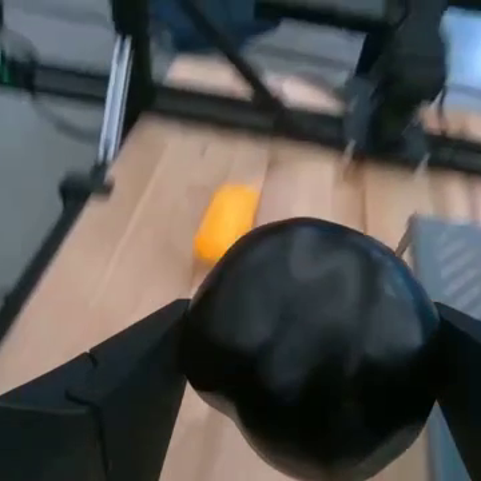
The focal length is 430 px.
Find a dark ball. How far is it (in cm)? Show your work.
Location: (311, 319)
Edge pixels: (228, 253), (412, 441)
Size in pixels = √((412 − 228)² + (441 − 253)²) = 263 px
Actual size ≈ 5.3 cm
Distance from the camera = focal length × actual size / size in pixels = 430 × 5.3 / 263 = 8.7 cm
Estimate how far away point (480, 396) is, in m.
0.080
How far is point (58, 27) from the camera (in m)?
2.396
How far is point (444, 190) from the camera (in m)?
0.598
